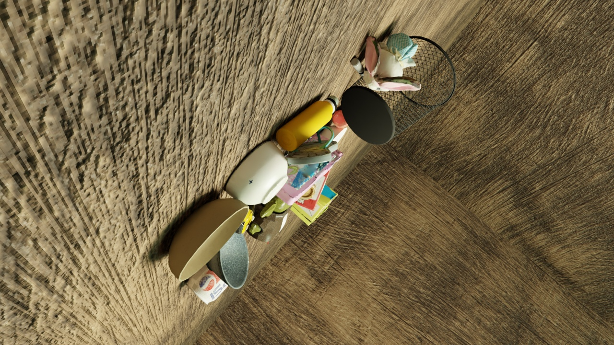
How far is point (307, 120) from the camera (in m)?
0.744
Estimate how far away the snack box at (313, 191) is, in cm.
116.0
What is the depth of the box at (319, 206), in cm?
139.2
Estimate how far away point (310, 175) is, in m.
0.897
